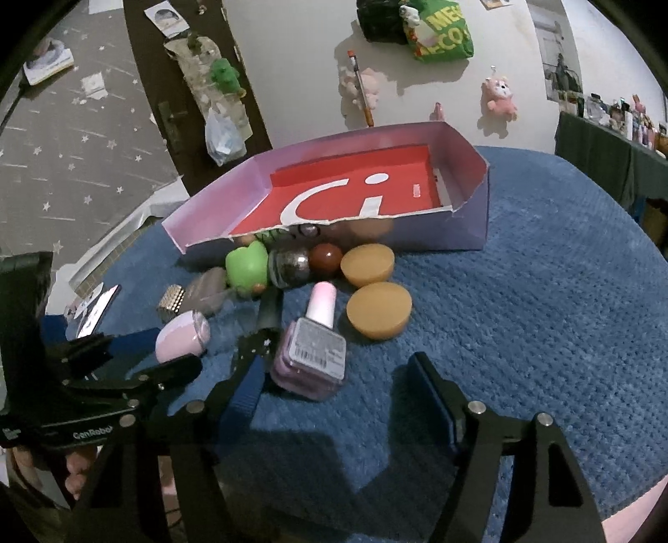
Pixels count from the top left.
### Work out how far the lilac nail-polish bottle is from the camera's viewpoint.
The lilac nail-polish bottle lies at roughly 11.2 cm from the camera.

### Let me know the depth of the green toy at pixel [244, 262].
The distance between the lens and the green toy at pixel [244, 262] is 19.2 cm.

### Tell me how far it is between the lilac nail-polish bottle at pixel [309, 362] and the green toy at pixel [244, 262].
As the crow flies, the lilac nail-polish bottle at pixel [309, 362] to the green toy at pixel [244, 262] is 11.3 cm.

